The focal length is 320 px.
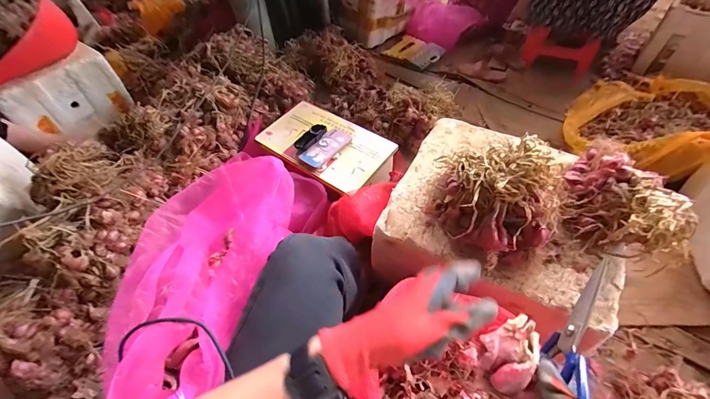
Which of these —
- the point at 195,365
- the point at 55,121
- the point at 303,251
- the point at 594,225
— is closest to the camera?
the point at 195,365

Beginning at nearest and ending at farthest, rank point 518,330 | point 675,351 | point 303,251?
1. point 518,330
2. point 303,251
3. point 675,351

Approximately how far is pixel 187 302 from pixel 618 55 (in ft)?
7.152

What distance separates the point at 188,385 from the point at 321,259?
0.210 m

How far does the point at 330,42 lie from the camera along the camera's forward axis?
1.367 meters

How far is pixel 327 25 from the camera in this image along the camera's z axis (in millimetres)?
1537

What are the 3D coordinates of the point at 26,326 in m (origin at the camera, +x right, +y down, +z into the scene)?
(-0.724, 0.279, 0.708)

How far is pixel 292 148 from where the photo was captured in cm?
97.5

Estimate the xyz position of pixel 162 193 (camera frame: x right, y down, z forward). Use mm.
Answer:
(-543, -18, 907)

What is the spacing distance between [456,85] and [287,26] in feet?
2.645

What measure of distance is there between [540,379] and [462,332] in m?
0.096

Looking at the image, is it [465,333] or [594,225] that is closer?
[465,333]

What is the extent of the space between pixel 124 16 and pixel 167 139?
1237 mm

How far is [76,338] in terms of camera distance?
75.0 centimetres

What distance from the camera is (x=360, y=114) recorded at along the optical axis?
1188 millimetres

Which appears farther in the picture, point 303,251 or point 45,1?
point 45,1

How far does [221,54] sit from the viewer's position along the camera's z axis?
1202 mm

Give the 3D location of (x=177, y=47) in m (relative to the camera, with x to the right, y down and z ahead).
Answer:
(-0.845, -0.726, 1.530)

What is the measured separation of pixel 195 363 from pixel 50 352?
0.623 meters

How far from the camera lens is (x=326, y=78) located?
1361mm

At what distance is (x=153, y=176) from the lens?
3.007 feet

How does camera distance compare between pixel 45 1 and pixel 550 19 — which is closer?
pixel 45 1

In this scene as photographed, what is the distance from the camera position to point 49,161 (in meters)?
0.842
